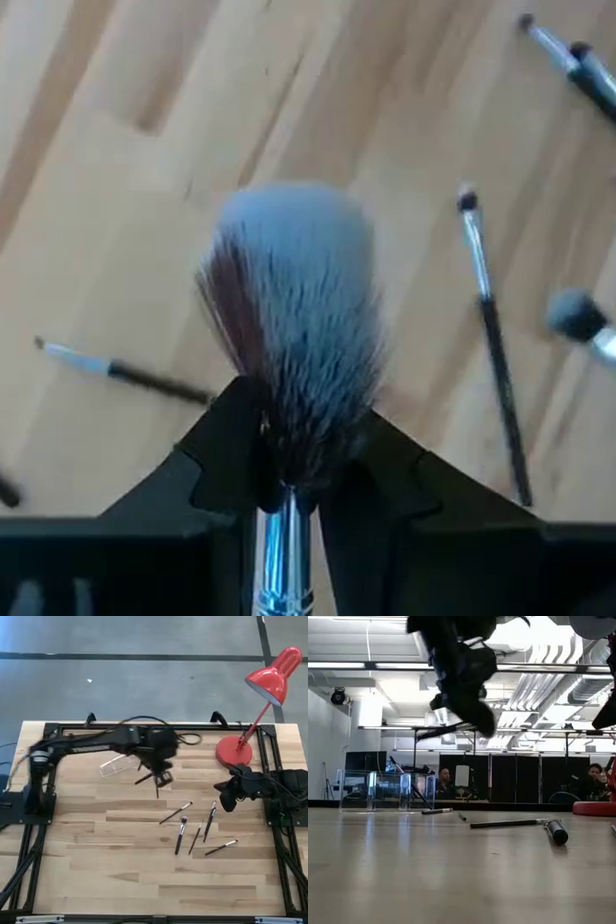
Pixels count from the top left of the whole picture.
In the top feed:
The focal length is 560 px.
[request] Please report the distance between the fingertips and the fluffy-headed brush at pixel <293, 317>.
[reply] It's 3.7 centimeters.
